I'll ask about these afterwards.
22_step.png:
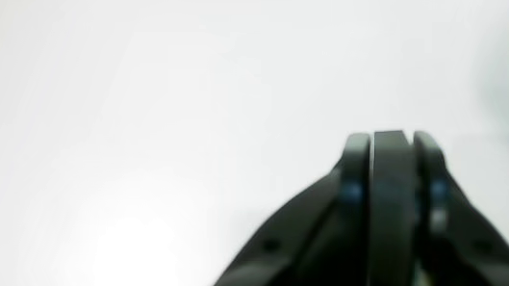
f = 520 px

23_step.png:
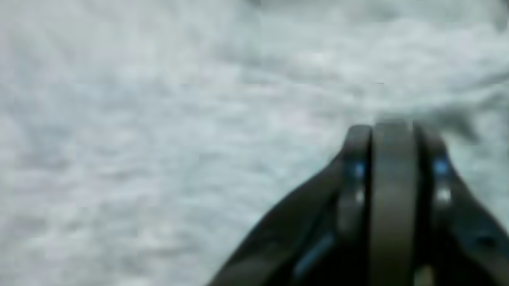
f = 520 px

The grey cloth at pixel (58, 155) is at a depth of 0.211 metres.
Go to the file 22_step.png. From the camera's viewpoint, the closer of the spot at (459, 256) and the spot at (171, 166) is the spot at (459, 256).
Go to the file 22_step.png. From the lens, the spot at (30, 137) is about 0.231 metres away.
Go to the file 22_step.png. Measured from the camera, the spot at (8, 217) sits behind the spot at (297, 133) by 0.042 metres.
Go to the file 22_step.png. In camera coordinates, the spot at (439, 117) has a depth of 0.183 metres.
